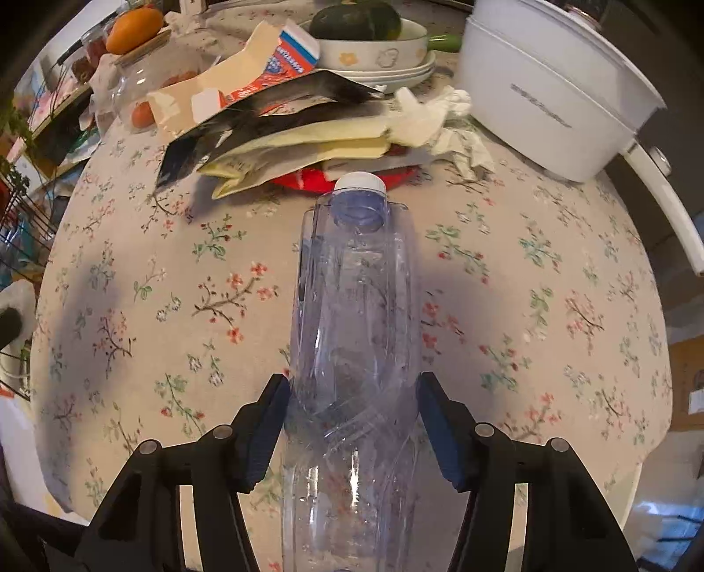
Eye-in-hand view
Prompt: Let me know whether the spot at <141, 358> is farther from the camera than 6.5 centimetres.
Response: yes

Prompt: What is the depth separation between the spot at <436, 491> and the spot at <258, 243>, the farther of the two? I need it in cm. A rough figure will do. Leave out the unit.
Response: 4

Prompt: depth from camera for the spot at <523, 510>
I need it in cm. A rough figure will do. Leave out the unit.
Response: 12

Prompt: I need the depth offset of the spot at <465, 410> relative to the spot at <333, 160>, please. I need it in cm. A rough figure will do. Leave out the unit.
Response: -8

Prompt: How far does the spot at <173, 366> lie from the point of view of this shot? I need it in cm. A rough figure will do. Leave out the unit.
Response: 15

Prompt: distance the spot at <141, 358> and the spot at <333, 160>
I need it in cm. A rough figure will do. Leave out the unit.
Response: 19

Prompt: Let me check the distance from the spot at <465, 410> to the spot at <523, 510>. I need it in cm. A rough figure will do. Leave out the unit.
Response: 14

